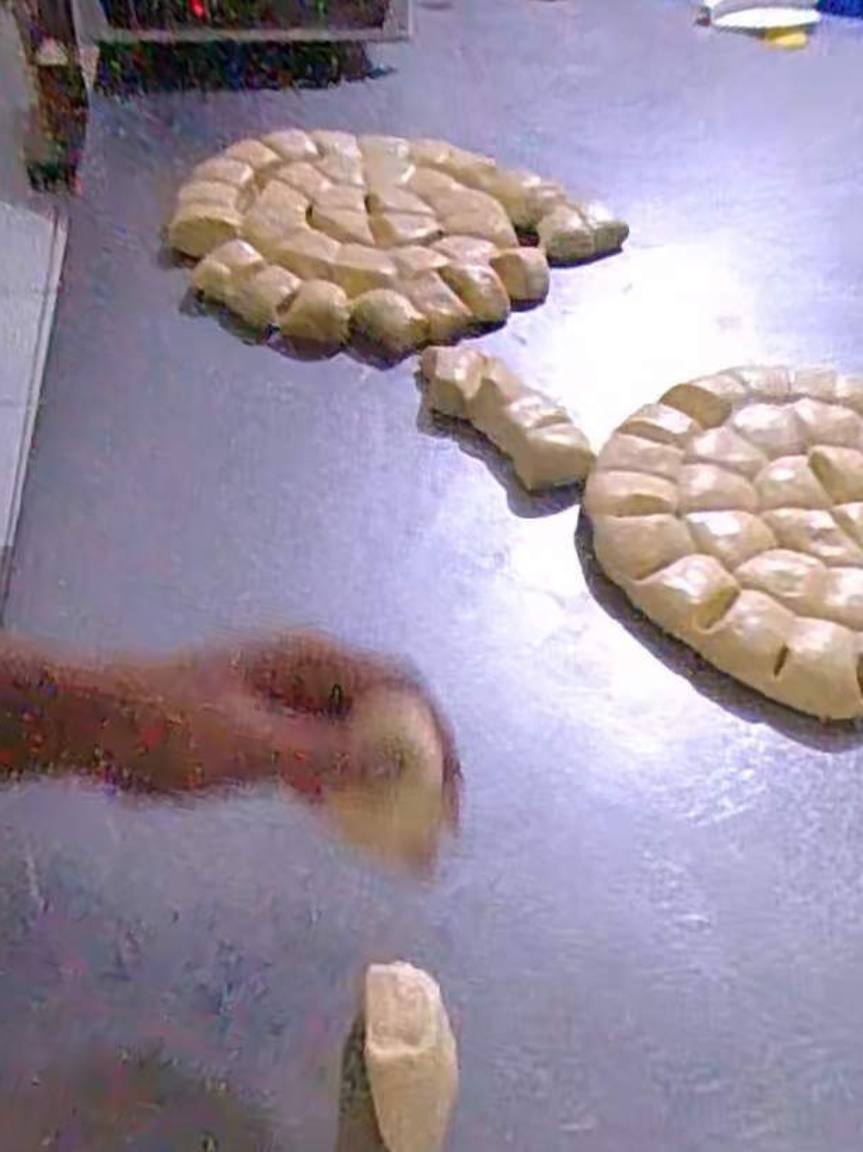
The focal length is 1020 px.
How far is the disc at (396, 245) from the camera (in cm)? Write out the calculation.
Edges: (171, 213), (621, 248)
Physical span ~ 34.5 cm
Span in pixels = sqrt((621 - 171)**2 + (248 - 213)**2) = 451 px
Distance = focal length * physical span / span in pixels = 1020 * 34.5 / 451 = 78.0 cm
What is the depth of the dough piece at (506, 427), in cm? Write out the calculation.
Edges: (424, 352), (584, 481)
Physical span ~ 13.1 cm
Span in pixels = sqrt((584 - 424)**2 + (481 - 352)**2) = 206 px
Distance = focal length * physical span / span in pixels = 1020 * 13.1 / 206 = 64.9 cm
